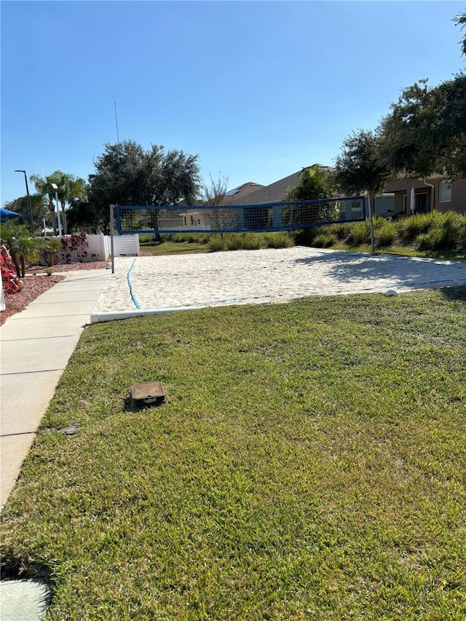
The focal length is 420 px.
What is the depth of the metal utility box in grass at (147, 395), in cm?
333.2
